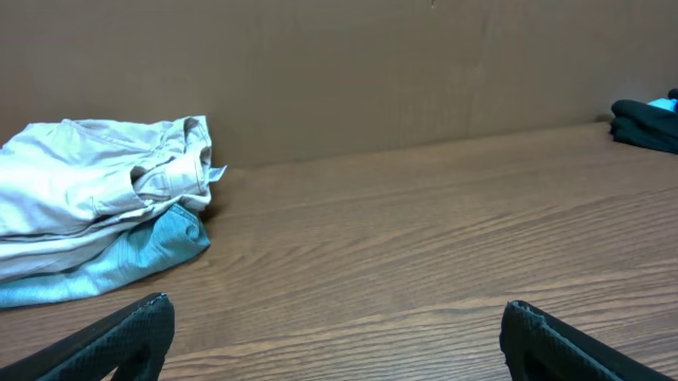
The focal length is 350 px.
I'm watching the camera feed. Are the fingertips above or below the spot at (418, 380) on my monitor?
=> above
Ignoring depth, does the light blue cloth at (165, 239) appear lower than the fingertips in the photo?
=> no
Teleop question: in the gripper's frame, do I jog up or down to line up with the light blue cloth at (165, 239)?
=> down
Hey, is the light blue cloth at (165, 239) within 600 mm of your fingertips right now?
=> yes
